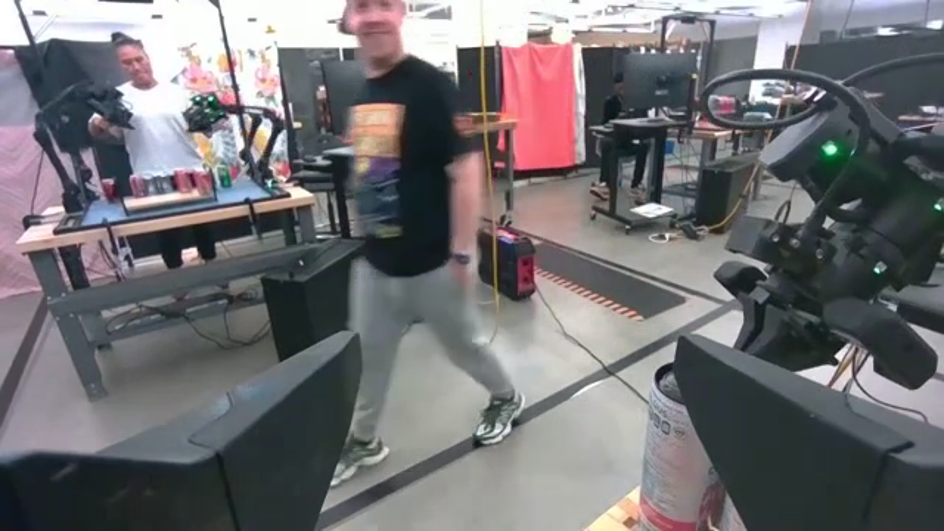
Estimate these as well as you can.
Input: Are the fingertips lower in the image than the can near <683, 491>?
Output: no
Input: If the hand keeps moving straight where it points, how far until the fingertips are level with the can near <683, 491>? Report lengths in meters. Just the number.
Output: 0.176
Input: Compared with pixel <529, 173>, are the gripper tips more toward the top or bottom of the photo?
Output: bottom
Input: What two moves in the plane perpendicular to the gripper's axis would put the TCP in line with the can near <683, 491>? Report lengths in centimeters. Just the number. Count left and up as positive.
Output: -14.2, -21.7
